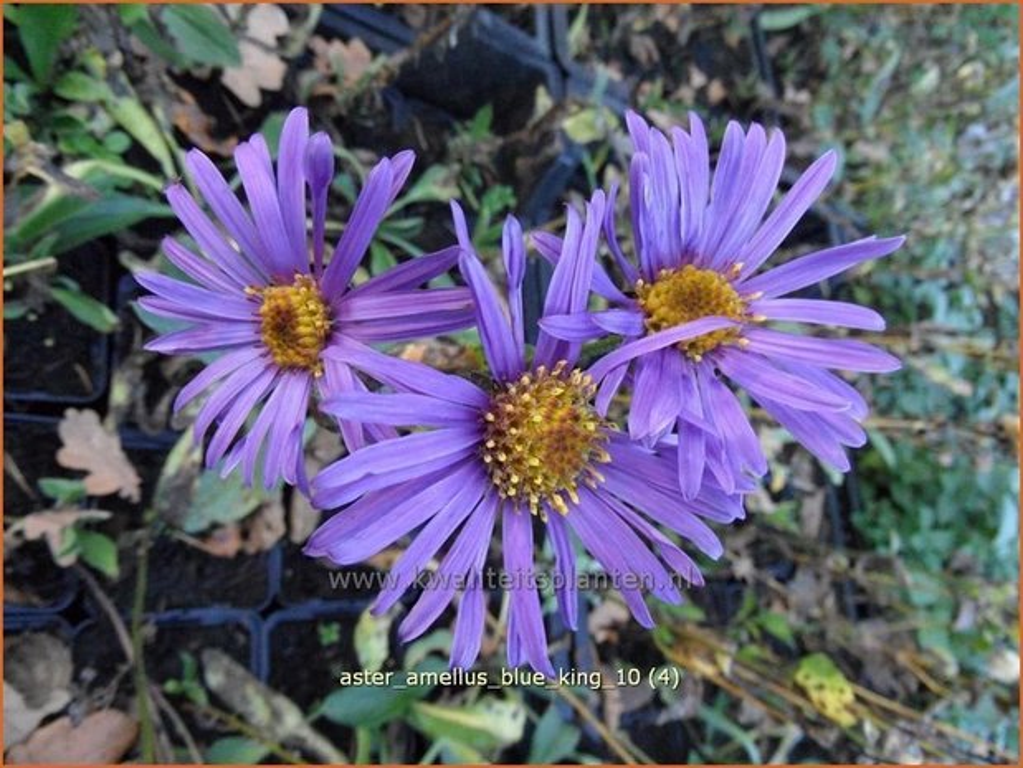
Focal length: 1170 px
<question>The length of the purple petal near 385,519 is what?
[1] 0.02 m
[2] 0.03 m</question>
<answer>1</answer>
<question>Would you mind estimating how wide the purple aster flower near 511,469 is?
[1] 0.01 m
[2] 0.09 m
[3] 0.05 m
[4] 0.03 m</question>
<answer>3</answer>
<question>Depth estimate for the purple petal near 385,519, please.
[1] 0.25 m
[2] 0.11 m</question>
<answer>2</answer>
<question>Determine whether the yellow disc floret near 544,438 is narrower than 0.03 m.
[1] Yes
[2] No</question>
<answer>1</answer>
